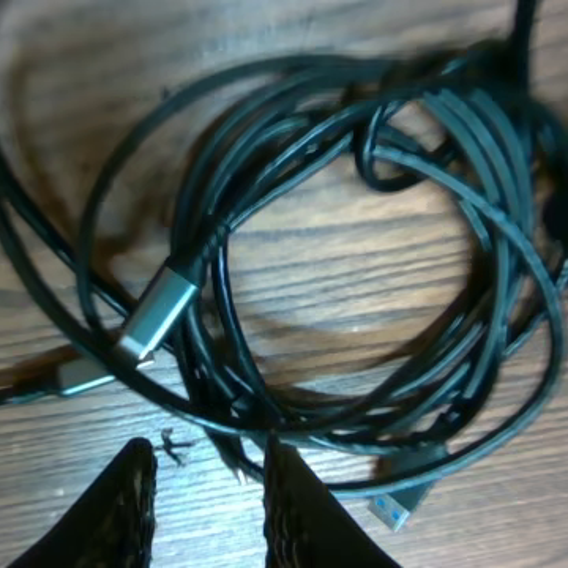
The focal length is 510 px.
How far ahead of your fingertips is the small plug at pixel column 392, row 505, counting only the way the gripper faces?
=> 5.7 cm
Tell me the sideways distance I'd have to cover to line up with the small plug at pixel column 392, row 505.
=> 6.3 cm right
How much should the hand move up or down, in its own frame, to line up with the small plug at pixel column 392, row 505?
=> 7.8 cm down
